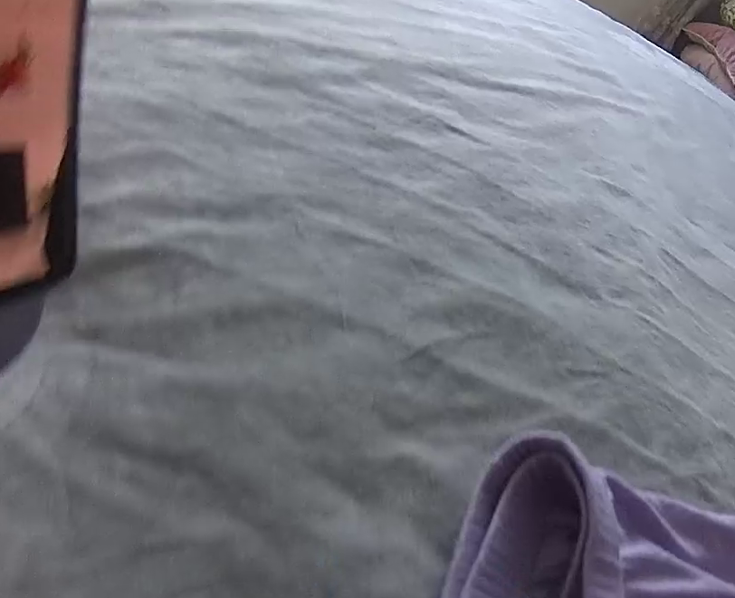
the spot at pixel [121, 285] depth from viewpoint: 235mm
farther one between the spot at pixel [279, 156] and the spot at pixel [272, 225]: The spot at pixel [279, 156]
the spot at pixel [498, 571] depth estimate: 188mm
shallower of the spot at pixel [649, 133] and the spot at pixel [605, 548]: The spot at pixel [605, 548]
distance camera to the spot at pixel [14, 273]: 170mm
